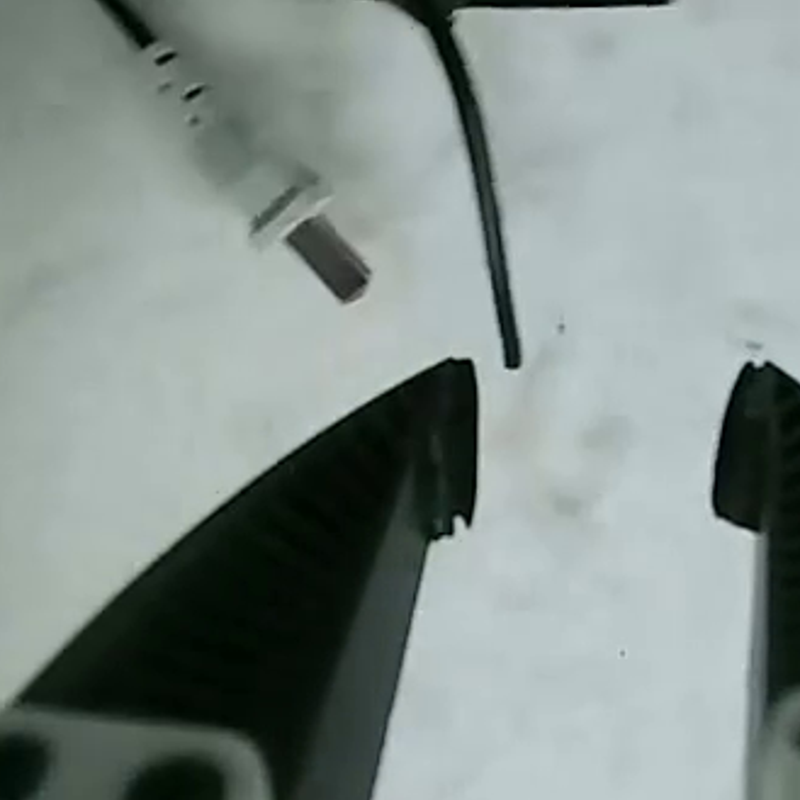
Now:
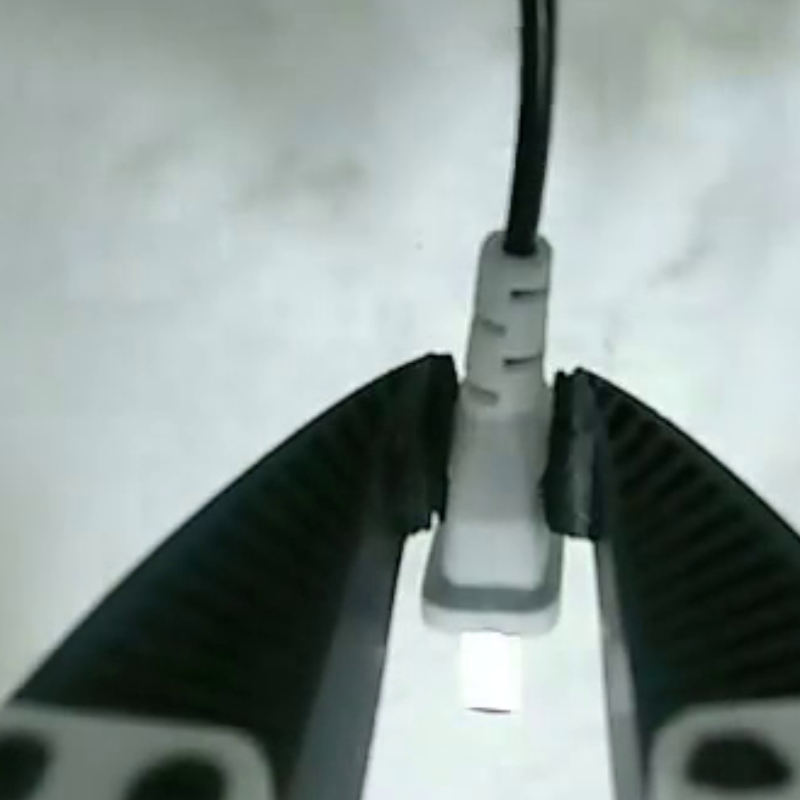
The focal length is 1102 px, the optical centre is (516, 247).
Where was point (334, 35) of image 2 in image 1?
[26, 162]
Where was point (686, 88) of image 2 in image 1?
[288, 116]
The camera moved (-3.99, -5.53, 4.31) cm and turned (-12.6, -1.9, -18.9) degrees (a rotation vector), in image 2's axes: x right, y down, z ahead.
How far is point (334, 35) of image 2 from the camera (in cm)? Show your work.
Match in image 1: (26, 162)
Lens distortion: small
Without the rotation = (26, 162) rotated by (12.6, 1.9, 18.9) degrees = (138, -242)
Parallax in y = -242 - 35 = -277 px
Pixels from centre = -242 - 247 = -489 px
Depth = (focal length * move down - pixels from centre * move ahead) / parallax = (1102 * (-5.53) - (-489) * 4.31) / (-277) = (-6094.06 - (-2107.59)) / (-277) = -3986.47 / (-277) = 14.4 cm
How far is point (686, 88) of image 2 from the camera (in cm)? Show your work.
Match in image 1: (288, 116)
Lens distortion: small
Without the rotation = (288, 116) rotated by (12.6, 1.9, 18.9) degrees = (412, -201)
Parallax in y = -201 - 88 = -289 px
Pixels from centre = -201 - 247 = -448 px
Depth = (focal length * move down - pixels from centre * move ahead) / parallax = (1102 * (-5.53) - (-448) * 4.31) / (-289) = (-6094.06 - (-1930.88)) / (-289) = -4163.18 / (-289) = 14.4 cm
